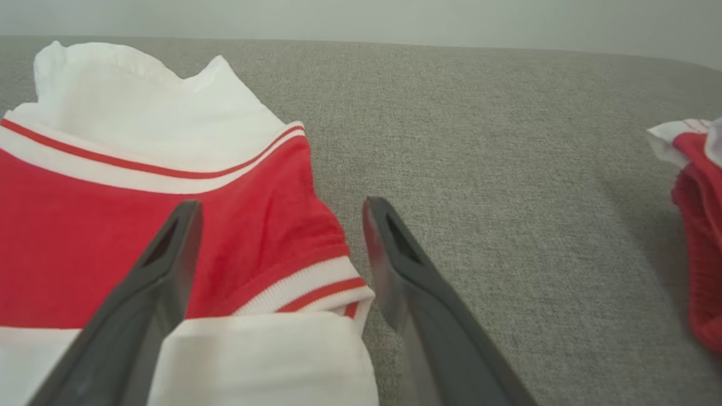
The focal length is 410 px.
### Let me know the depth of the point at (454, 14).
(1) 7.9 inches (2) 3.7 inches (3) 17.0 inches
(3) 17.0 inches

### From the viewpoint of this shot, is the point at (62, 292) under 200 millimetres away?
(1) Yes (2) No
(1) Yes

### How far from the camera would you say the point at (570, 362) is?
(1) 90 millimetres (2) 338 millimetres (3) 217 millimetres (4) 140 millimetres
(4) 140 millimetres

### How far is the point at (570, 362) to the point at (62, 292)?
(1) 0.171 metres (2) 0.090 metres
(1) 0.171 metres

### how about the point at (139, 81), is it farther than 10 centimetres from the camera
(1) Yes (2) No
(1) Yes

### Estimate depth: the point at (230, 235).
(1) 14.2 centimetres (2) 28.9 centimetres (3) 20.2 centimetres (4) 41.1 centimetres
(1) 14.2 centimetres

